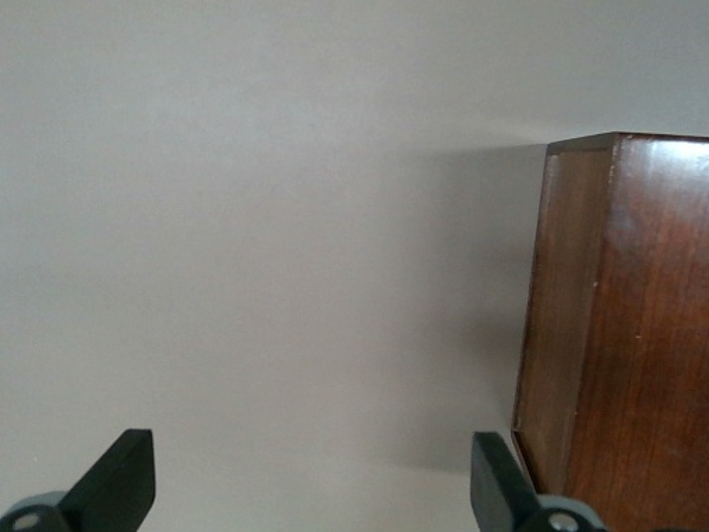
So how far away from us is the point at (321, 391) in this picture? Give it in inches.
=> about 26.8 in
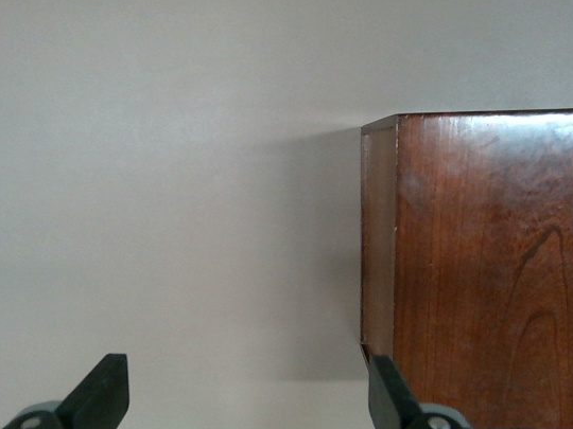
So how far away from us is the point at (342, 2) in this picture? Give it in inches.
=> about 23.1 in
